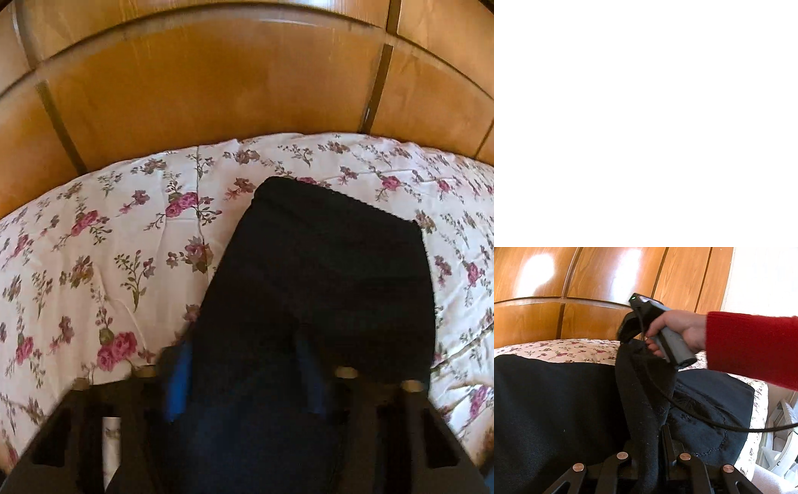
Question: Find the distance between the floral bedspread at x=568, y=350 and the spot at pixel x=683, y=301. Report lengths in millimetres.
Answer: 728 mm.

Question: How much farther from the viewer is the spot at pixel x=703, y=287 than the floral bedspread at x=568, y=350? Report lengths in millimetres.
Answer: 515 mm.

Question: How far does the spot at pixel x=570, y=333 lie from the point of view of this shot? Report lengths in millimetres.
Answer: 483 mm.

Question: Which is further into the scene, the spot at pixel x=712, y=441 or the spot at pixel x=683, y=301?
Answer: The spot at pixel x=683, y=301.

Question: Is the spot at pixel x=593, y=466 at a shallower depth than the spot at pixel x=577, y=355?
Answer: Yep.

Question: Please estimate how far the spot at pixel x=712, y=441 lies from the spot at pixel x=703, y=287. Report lengths in millimetres.
Answer: 1010 mm.

